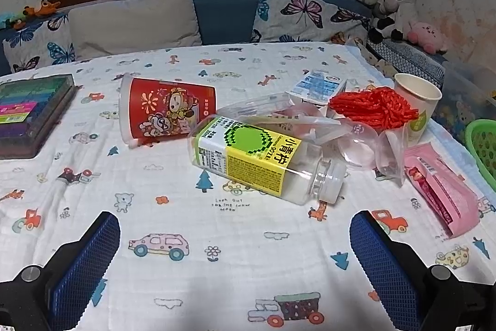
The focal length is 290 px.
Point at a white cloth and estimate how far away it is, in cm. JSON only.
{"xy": [257, 248], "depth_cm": 23.3}
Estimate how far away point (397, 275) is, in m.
0.068
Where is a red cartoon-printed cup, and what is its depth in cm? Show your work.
Location: (154, 108)
Edge pixels: (162, 138), (170, 81)
Apparent span = sqrt((170 - 162)**2 + (138 - 81)**2) = 58 px
Physical span ~ 6.9 cm
Depth = focal length * physical span / apparent span = 290 * 6.9 / 58 = 34.5 cm
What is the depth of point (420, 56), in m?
1.054
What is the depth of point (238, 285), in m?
0.203
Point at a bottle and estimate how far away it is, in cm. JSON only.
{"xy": [285, 166], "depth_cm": 25.6}
